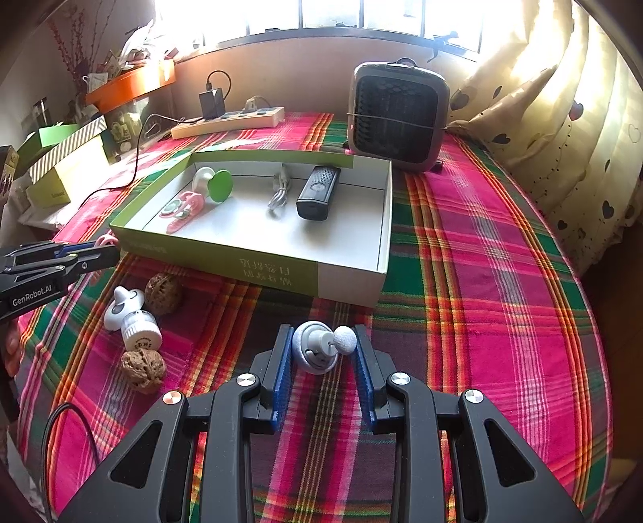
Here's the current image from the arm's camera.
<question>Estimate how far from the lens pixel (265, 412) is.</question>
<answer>68 mm</answer>
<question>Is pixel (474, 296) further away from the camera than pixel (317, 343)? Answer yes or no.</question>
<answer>yes</answer>
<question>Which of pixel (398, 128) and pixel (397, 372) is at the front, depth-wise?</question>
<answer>pixel (397, 372)</answer>
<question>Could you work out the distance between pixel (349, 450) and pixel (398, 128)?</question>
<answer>295 mm</answer>
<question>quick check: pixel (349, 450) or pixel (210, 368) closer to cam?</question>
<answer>pixel (349, 450)</answer>
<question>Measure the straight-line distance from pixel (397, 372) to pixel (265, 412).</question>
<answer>48 mm</answer>
